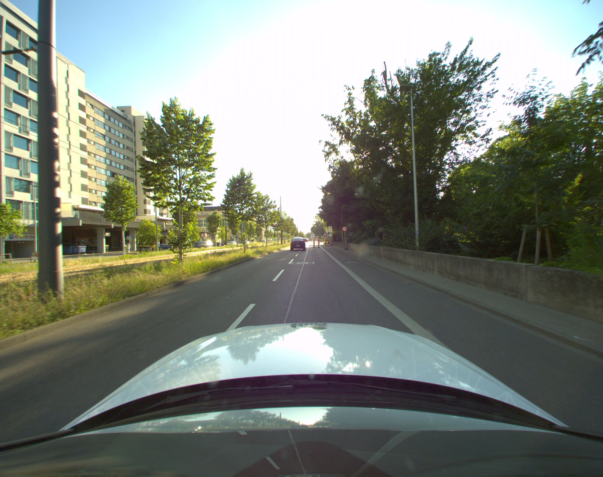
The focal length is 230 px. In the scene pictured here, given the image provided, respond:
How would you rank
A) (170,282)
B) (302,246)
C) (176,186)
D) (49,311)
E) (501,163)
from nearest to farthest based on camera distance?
(49,311)
(501,163)
(170,282)
(176,186)
(302,246)

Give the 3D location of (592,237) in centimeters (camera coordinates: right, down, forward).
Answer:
(603, 0, 474)

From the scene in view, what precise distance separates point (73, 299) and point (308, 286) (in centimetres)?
585

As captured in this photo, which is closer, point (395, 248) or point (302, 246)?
point (395, 248)

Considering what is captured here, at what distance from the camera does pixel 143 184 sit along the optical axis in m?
9.89

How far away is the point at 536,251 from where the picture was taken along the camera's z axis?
850 centimetres

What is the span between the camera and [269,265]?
13.3 meters

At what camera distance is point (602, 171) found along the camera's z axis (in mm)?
31762

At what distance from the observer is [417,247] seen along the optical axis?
10.7 metres

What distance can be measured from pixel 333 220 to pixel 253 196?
24942 mm

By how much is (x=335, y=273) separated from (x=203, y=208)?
22.2 feet

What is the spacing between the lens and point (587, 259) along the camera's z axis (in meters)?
4.34

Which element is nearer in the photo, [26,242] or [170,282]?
[170,282]

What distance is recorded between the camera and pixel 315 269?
1142 centimetres

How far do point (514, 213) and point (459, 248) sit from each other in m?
3.52

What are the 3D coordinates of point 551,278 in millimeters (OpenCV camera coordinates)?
(4692, 774, 4300)

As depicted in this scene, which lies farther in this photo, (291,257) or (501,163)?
(291,257)

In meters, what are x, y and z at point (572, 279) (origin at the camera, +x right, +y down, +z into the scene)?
(4.69, 0.73, 3.96)

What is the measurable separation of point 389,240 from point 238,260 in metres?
9.99

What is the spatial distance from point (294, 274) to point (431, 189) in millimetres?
8626

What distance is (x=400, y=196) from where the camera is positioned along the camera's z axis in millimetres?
15657

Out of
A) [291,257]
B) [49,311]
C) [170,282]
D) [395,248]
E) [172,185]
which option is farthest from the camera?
[291,257]

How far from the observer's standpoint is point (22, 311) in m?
4.40
